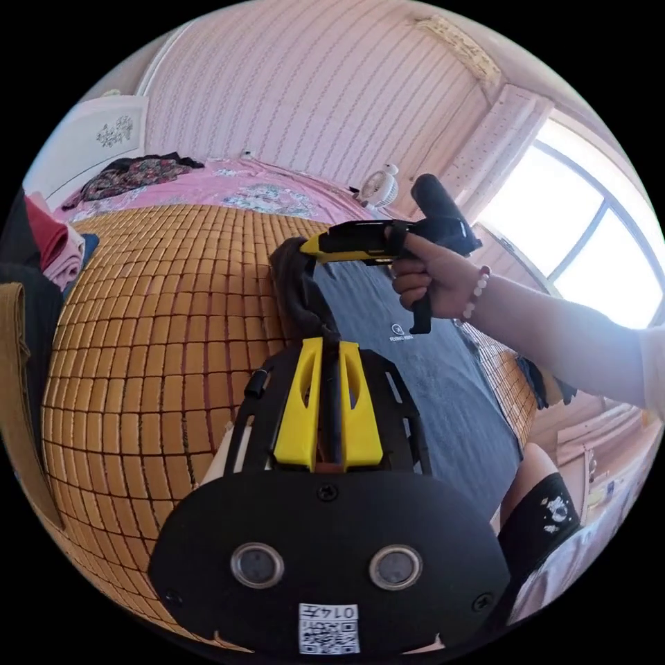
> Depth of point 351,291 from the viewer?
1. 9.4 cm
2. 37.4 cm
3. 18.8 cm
2
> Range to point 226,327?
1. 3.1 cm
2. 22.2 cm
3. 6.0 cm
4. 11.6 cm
2
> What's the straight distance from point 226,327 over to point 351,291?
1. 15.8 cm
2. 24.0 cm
2
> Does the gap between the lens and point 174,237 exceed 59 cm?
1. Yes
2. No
2
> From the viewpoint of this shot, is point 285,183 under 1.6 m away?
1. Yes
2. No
1
